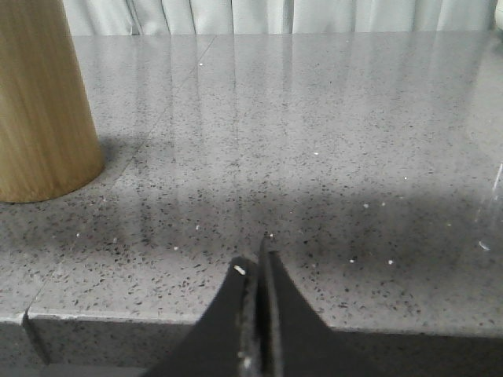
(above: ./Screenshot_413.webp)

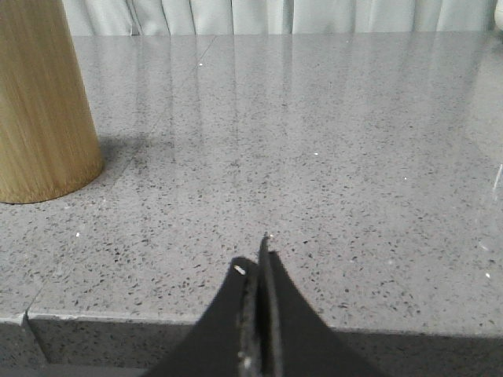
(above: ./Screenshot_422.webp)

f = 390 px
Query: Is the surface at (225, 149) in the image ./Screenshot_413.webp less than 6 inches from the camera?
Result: no
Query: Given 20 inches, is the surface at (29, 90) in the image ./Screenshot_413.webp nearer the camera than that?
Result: yes
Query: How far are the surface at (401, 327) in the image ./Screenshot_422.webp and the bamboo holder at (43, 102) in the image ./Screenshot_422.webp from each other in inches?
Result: Somewhere around 9.1 inches.
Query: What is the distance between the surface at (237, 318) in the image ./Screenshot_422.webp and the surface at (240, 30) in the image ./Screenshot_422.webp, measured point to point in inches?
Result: Straight line: 27.8 inches.
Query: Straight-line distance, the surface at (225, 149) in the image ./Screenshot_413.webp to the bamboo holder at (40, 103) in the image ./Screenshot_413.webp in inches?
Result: approx 5.5 inches
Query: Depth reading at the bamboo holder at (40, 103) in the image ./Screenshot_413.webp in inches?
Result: Maybe 9.3 inches.
